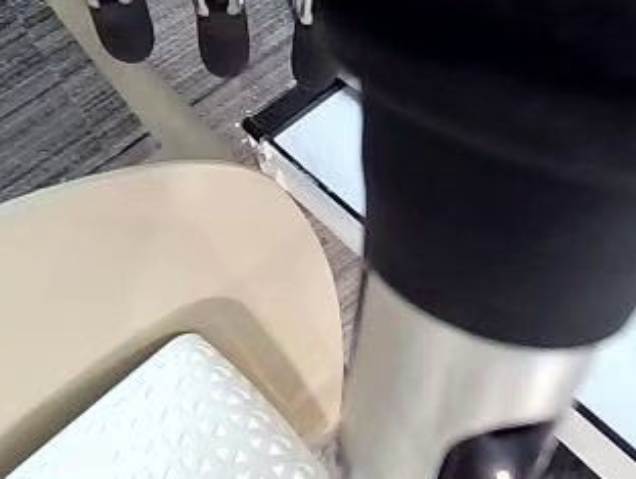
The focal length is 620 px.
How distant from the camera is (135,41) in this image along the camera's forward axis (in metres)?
0.162

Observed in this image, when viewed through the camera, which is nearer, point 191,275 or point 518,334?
point 518,334

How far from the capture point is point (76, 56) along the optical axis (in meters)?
0.580

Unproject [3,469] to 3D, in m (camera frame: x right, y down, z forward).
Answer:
(-0.133, 0.096, 0.265)

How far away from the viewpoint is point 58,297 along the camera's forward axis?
23.1 cm

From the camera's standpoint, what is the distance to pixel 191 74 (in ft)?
2.263

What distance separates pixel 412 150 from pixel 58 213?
18.8 cm

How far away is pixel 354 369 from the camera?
0.078 metres

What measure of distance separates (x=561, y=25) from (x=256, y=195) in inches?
9.06

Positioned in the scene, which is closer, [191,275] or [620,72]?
[620,72]

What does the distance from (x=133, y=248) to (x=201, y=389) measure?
0.077 meters

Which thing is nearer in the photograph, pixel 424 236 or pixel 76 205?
pixel 424 236

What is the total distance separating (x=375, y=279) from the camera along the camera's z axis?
0.221ft

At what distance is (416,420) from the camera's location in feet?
0.236

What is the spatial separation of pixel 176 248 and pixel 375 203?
202 millimetres

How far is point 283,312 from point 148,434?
0.089 m

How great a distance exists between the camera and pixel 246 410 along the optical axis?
0.278 metres

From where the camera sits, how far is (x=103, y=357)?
10.33 inches

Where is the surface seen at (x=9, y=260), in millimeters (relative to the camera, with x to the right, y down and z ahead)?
(-107, 7, 211)

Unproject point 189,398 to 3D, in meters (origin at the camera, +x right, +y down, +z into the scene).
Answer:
(-0.057, 0.069, 0.276)

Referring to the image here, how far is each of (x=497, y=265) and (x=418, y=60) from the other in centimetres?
2.0
